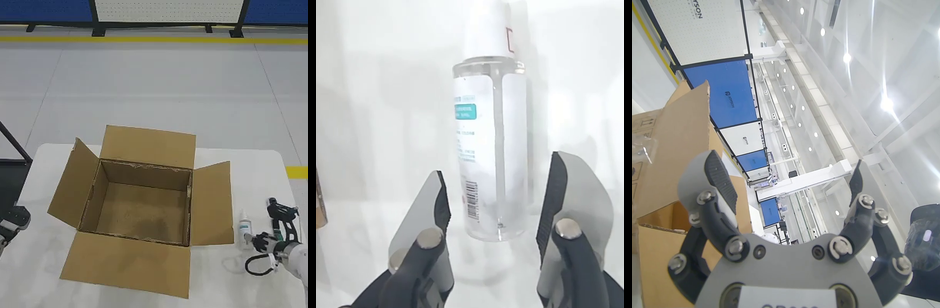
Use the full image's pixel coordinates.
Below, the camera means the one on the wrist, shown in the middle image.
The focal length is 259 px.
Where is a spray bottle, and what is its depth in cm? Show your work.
Location: (491, 130)
Endpoints: (454, 105), (526, 102)
Size in the image = sqrt((526 - 454)**2 + (105 - 102)**2) = 72 px
Actual size ~ 3.9 cm
Depth = focal length * actual size / size in the image = 259 * 3.9 / 72 = 14.0 cm
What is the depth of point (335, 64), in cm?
20.5
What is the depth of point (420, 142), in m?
0.195
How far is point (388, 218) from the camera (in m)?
0.227
